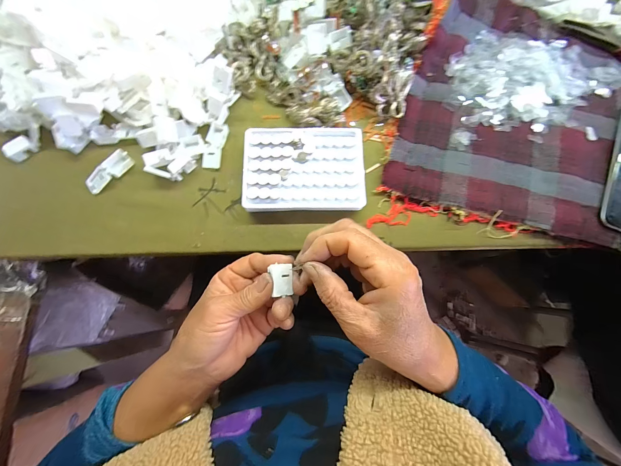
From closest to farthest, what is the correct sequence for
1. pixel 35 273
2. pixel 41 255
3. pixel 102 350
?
1. pixel 41 255
2. pixel 35 273
3. pixel 102 350

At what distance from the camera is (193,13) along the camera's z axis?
1.074 ft

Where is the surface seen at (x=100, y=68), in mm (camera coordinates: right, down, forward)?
(-221, -174, 287)

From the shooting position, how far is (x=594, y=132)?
321 millimetres

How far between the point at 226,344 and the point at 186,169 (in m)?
0.199

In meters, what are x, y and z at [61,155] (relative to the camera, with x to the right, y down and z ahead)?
(-0.289, -0.090, 0.316)

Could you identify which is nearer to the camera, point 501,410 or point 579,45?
point 501,410

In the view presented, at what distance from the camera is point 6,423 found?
0.298m

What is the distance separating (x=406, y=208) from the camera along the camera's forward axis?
31.0cm

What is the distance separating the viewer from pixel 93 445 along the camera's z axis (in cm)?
22.7

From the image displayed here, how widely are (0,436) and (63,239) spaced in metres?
0.223

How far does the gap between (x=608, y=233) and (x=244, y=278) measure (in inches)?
15.29

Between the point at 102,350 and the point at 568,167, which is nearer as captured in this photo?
the point at 568,167

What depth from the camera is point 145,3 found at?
0.313 m

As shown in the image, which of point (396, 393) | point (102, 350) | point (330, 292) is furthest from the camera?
point (102, 350)

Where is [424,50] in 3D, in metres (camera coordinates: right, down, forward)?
(0.136, -0.218, 0.326)

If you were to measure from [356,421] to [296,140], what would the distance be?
264 millimetres

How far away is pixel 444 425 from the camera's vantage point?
0.182 metres

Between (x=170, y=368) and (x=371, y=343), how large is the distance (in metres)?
0.169

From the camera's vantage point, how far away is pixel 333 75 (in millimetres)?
337

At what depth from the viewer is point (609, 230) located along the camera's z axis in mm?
294

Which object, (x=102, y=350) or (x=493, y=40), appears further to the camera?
(x=102, y=350)

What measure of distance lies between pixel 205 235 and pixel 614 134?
486 mm
